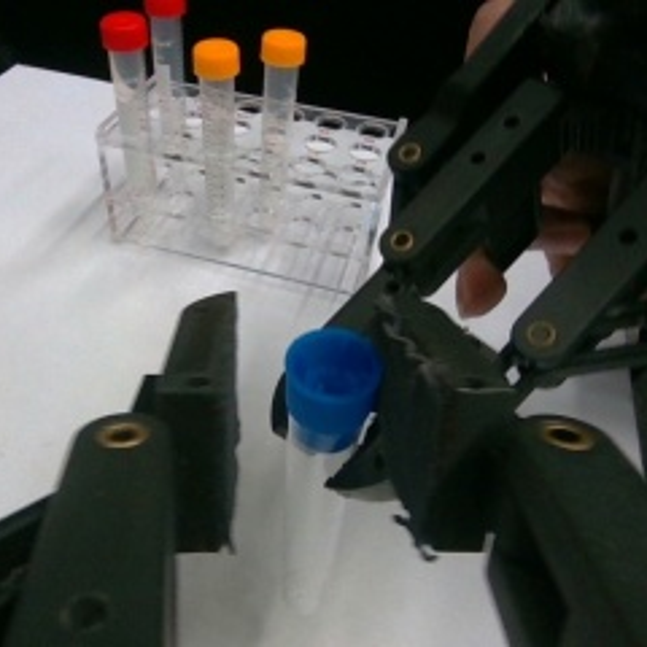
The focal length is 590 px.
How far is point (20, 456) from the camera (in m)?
0.25
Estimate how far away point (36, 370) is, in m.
0.29
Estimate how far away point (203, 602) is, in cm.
21.5
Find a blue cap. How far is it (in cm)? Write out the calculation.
Location: (330, 357)
Endpoints: (334, 330), (334, 451)
Apparent span = 451 - 330 = 121 px
True span ~ 2.1 cm
Distance from the camera = focal length * true span / apparent span = 590 * 2.1 / 121 = 10.2 cm
